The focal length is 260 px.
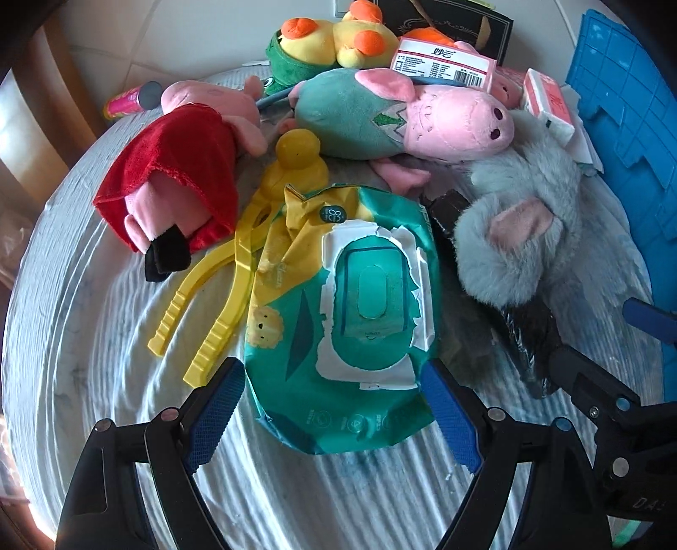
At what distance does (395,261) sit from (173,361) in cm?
15.3

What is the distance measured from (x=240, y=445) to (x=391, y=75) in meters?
0.270

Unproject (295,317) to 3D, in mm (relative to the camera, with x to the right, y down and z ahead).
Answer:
(-19, 14, 126)

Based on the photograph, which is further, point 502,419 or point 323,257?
point 323,257

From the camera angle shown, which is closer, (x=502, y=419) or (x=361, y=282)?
(x=502, y=419)

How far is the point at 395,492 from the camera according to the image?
11.3 cm

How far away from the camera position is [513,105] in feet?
0.729

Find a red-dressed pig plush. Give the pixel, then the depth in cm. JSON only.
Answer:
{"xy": [178, 182], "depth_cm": 13.0}

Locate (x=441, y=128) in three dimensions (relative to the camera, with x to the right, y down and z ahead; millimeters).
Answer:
(69, -103, 134)

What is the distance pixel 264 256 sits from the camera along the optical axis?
0.142 meters

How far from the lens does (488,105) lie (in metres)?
0.104

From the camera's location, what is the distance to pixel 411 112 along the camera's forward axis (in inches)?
5.91

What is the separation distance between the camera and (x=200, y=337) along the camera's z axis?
0.490ft

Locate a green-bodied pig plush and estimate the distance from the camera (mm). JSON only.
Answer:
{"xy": [403, 118], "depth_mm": 157}

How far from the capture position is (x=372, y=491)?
0.114m

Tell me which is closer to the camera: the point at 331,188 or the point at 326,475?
the point at 326,475

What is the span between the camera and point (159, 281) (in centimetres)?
17.1

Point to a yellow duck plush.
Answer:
(333, 39)

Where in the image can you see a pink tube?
(127, 101)

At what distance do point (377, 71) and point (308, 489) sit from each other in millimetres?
282

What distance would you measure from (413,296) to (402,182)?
0.349 ft
